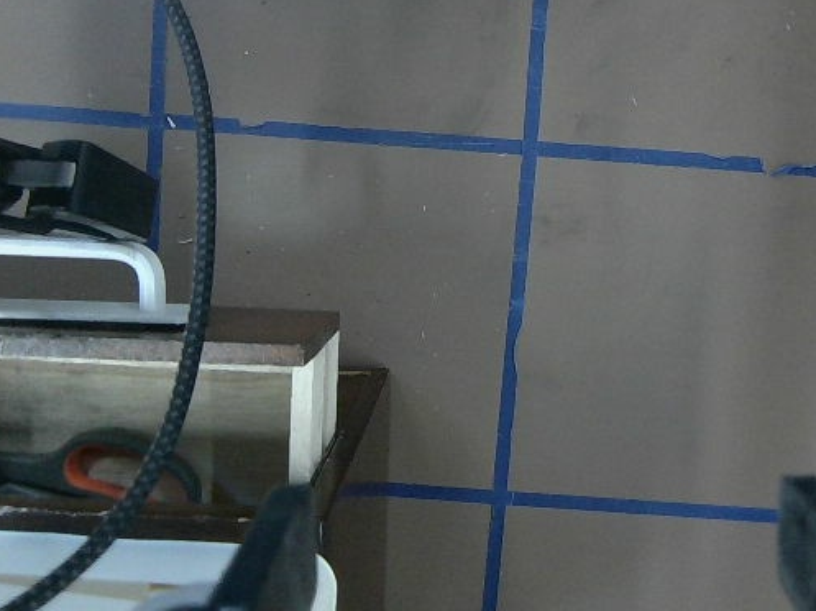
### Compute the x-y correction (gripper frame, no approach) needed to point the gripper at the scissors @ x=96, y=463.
Left by 8.3in and down by 3.5in

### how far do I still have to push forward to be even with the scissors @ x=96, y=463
8.5in

